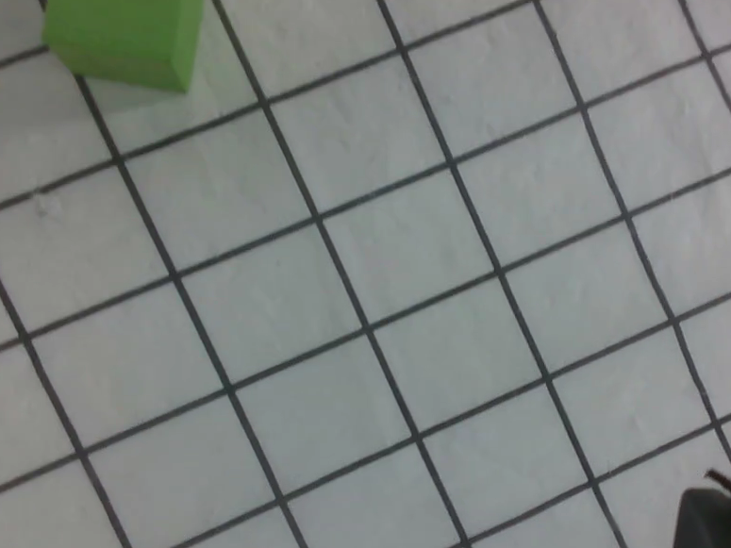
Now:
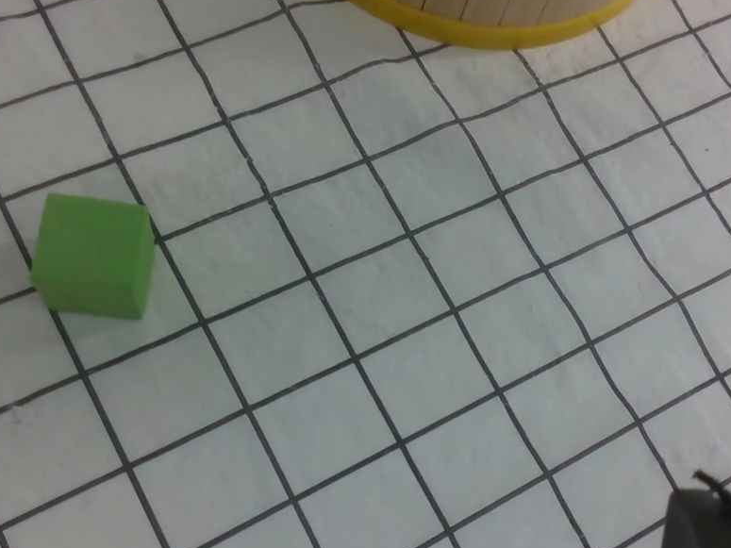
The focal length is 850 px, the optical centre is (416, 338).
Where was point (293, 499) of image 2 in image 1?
[368, 328]
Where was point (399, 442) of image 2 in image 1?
[497, 271]
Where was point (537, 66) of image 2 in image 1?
out of view
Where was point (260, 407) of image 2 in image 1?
[332, 217]
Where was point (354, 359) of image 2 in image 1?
[449, 164]
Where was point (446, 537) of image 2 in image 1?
[543, 384]
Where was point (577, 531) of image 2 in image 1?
[699, 388]
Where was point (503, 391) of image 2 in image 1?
[631, 216]
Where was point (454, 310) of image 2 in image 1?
[581, 107]
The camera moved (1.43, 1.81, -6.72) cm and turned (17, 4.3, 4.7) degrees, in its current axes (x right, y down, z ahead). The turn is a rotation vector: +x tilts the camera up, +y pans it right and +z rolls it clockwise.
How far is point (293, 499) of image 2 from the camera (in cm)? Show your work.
Match in image 1: (368, 328)
Lens distortion: small
Without the rotation = (368, 328) rotated by (-17, -4.3, -4.7) degrees = (310, 595)
Parallax in y = 595 - 499 = 96 px
Pixels from centre = 595 - 338 = 257 px
Depth = (focal length * move down - pixels from centre * move ahead) / parallax = (850 * 1.81 - 257 * (-6.72)) / 96 = (1538.5 - (-1727.04)) / 96 = 3265.54 / 96 = 34.0 cm
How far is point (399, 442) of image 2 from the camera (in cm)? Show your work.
Match in image 1: (497, 271)
Lens distortion: small
Without the rotation = (497, 271) rotated by (-17, -4.3, -4.7) degrees = (438, 522)
Parallax in y = 522 - 442 = 80 px
Pixels from centre = 522 - 338 = 184 px
Depth = (focal length * move down - pixels from centre * move ahead) / parallax = (850 * 1.81 - 184 * (-6.72)) / 80 = (1538.5 - (-1236.48)) / 80 = 2774.98 / 80 = 34.7 cm
